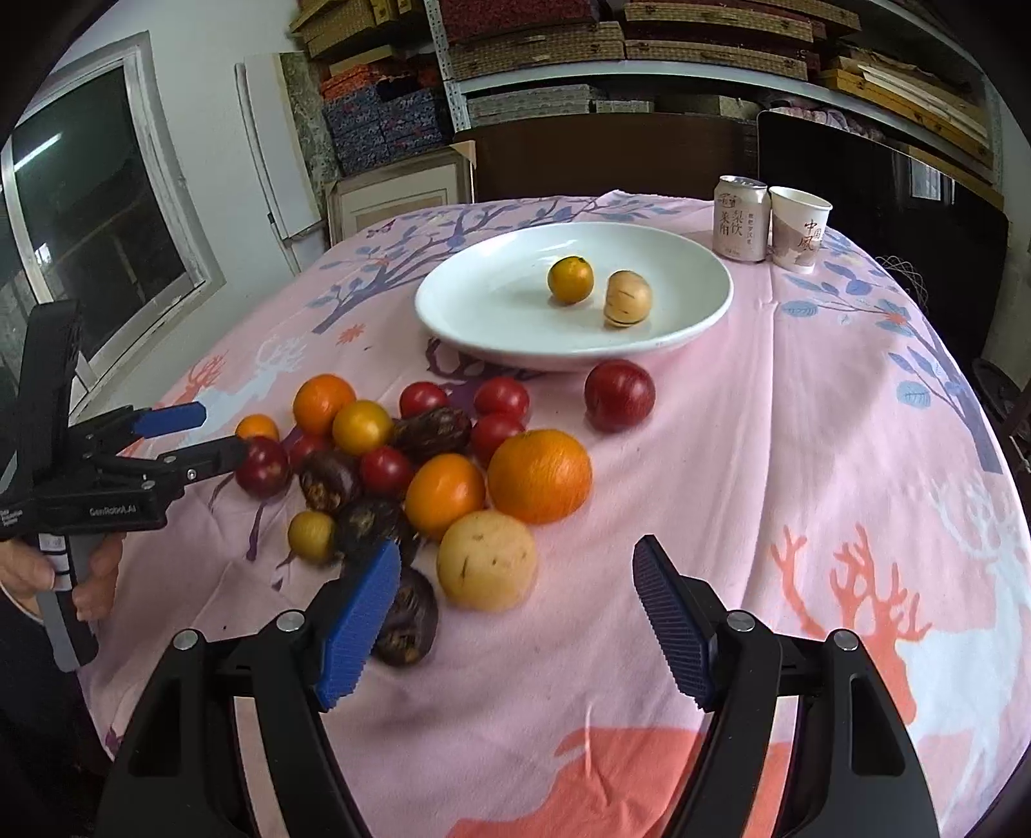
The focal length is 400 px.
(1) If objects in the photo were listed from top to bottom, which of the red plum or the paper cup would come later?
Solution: The red plum
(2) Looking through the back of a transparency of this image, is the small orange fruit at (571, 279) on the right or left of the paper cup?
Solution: Right
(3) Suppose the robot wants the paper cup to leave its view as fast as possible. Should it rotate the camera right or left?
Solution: Left
